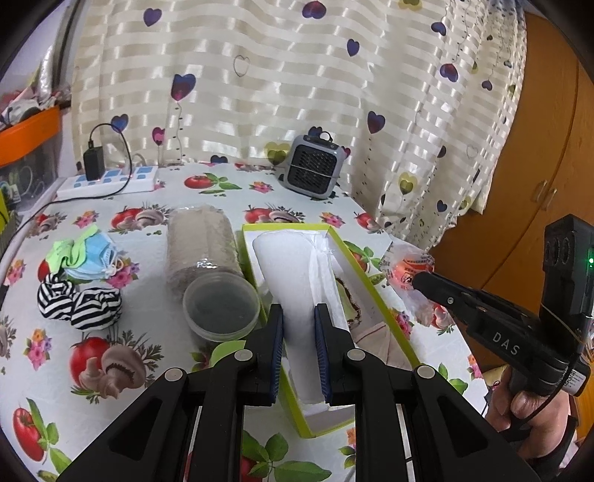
> Is the round plastic lid at (221, 306) further away from the camera than the grey heater at (314, 167)?
no
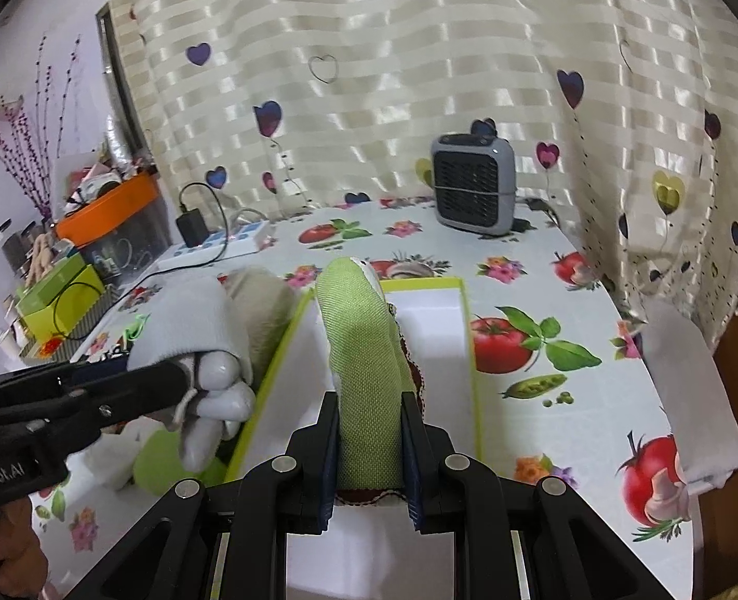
> Is the tomato-print tablecloth at (550, 389) further away from the camera than the grey fan heater at (474, 184)?
no
